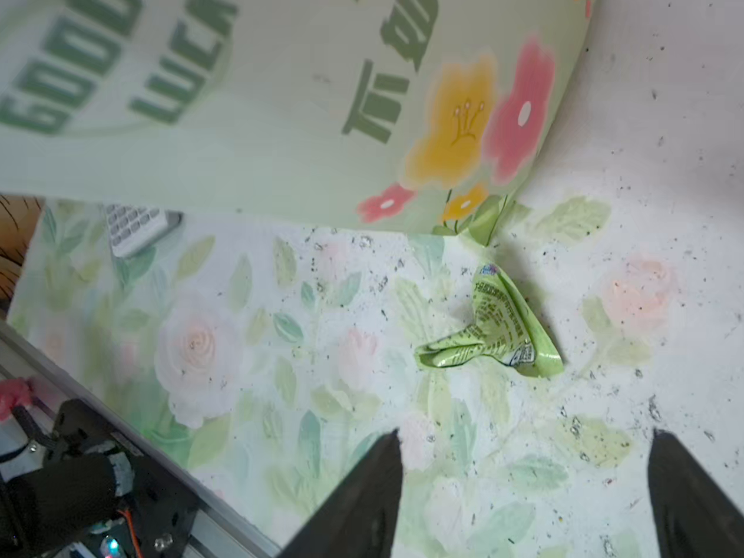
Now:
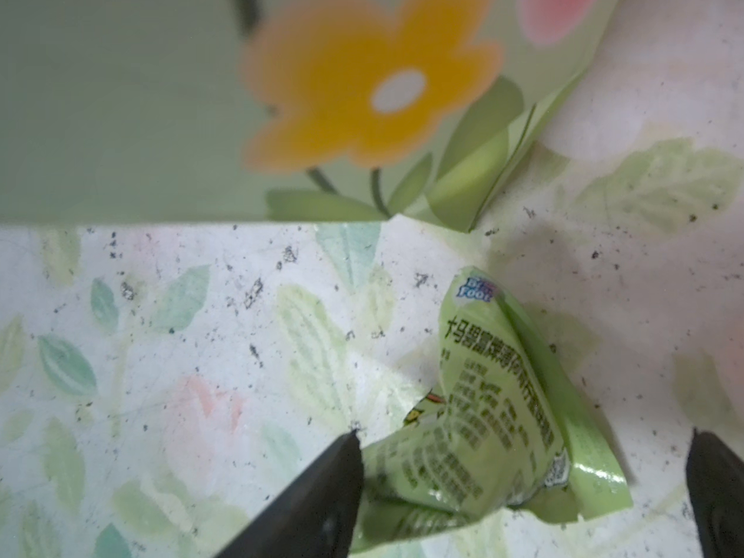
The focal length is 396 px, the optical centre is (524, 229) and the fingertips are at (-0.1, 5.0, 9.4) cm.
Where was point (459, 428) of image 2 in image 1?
[480, 317]
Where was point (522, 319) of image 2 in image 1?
[509, 282]
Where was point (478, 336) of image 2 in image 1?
[488, 287]
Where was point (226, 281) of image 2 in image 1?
[369, 278]
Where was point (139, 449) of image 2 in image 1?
[325, 368]
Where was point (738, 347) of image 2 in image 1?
[611, 293]
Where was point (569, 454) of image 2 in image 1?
[534, 348]
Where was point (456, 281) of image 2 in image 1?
[479, 267]
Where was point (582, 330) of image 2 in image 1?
[540, 290]
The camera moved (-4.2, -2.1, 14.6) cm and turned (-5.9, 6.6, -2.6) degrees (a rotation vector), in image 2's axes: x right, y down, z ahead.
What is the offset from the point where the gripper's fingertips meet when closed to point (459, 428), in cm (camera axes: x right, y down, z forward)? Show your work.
In image 1: (480, 317)
Lens distortion: small
Without the rotation = (480, 317) rotated by (5.9, -6.6, 2.6) degrees = (431, 273)
Disparity in y = 273 - 428 = -155 px
Pixels from centre = 273 - 229 = 44 px
Depth = (focal length * move down - pixels from centre * move ahead) / disparity = (396 * (-2.1) - 44 * 14.6) / (-155) = (-831.6 - 642.4) / (-155) = -1474 / (-155) = 9.5 cm
Right of the camera ~ -1.6 cm
Down from the camera ~ 4.4 cm
From the fingertips = (right, down, depth) - fingertips = (-1.6, 4.4, 9.5) - (-0.1, 5.0, 9.4) = (-1.5, -0.6, 0.1) cm
Between the fingers? yes
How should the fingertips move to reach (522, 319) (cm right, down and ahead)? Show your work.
In image 1: (509, 282)
Lens distortion: small
Without the rotation = (509, 282) rotated by (5.9, -6.6, 2.6) degrees = (462, 239)
Disparity in y = 239 - 319 = -80 px
Pixels from centre = 239 - 229 = 10 px
Depth = (focal length * move down - pixels from centre * move ahead) / disparity = (396 * (-2.1) - 10 * 14.6) / (-80) = (-831.6 - 146) / (-80) = -977.6 / (-80) = 12.2 cm
Right of the camera ~ -0.1 cm
Down from the camera ~ 2.6 cm
From the fingertips = (right, down, depth) - fingertips = (-0.1, 2.6, 12.2) - (-0.1, 5.0, 9.4) = (0.0, -2.4, 2.8) cm
Between the fingers? no
